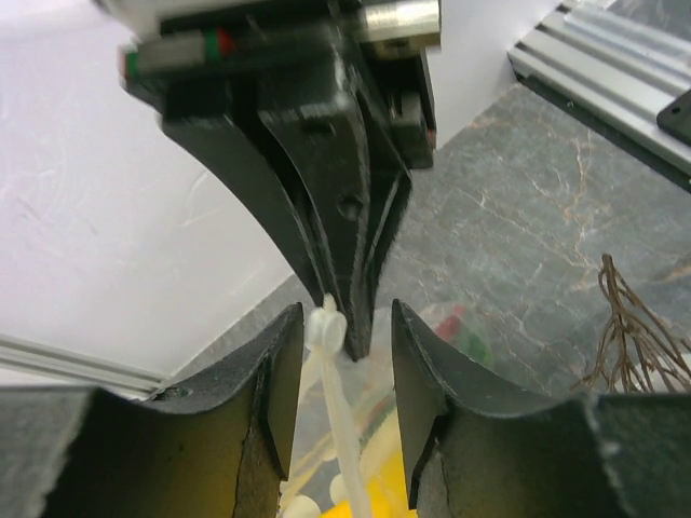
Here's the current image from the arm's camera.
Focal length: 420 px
Operator: Give me the range from the camera to the spot at x=46, y=244. Measure in mm. Just the number.
Robot: 485
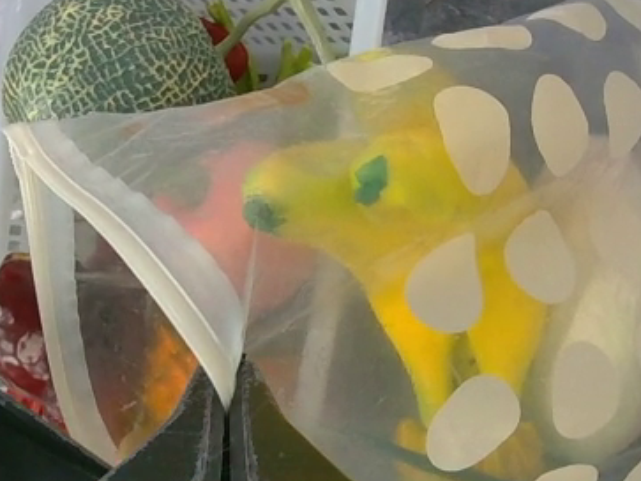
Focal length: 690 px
Operator: Give me the range from the camera to the spot at x=546, y=149. Measure in mm. Just the number.
Robot: 219
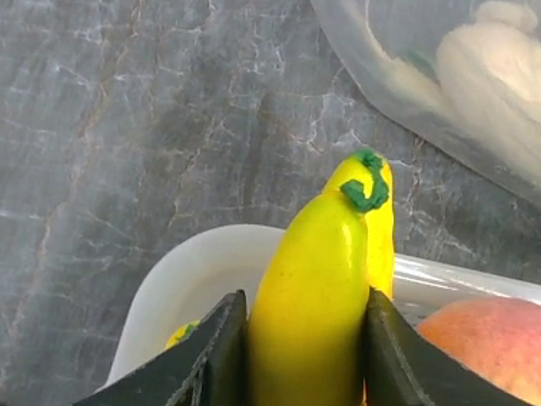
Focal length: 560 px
Operator: Give me the range from the camera to the spot at x=306, y=298. Measure in mm. Just the number.
Robot: 119
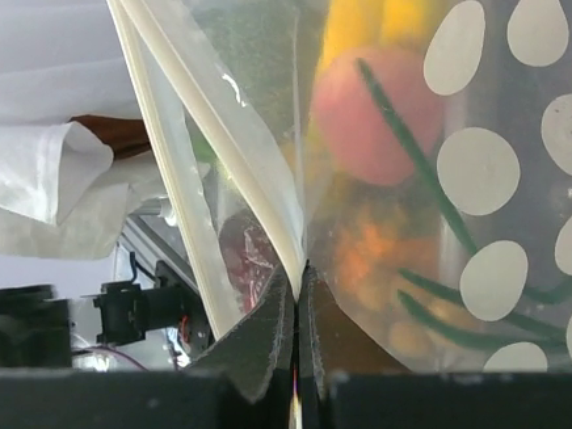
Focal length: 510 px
Operator: Give me the range from the camera to the spot at x=463, y=179. Measure in mm. Just the number.
Robot: 204
